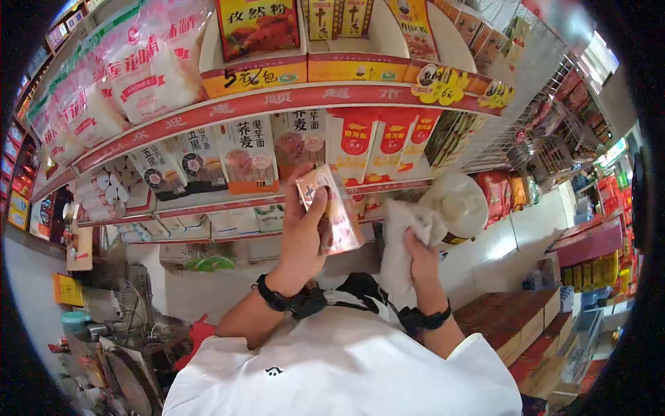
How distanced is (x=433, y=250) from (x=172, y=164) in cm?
63.2

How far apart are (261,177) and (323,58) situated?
37.4cm

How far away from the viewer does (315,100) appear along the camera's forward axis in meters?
0.260

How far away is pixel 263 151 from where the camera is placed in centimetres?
47.6

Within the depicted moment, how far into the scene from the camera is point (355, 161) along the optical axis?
1.574 feet

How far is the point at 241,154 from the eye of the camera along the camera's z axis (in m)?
0.474

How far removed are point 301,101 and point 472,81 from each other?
260 mm

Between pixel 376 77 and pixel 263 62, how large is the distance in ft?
0.451

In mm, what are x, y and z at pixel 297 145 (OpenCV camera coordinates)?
(-69, -138, 511)

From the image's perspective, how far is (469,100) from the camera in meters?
0.265

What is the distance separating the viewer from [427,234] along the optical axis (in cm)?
30.8

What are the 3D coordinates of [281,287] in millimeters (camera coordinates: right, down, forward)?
(-65, 125, 288)

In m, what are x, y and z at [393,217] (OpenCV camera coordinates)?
(0.102, 0.023, 0.311)

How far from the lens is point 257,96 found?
0.232 meters

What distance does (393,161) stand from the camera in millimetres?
509

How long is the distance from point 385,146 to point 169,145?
53.6 cm

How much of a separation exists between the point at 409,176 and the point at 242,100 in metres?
0.522

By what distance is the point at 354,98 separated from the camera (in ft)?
0.862
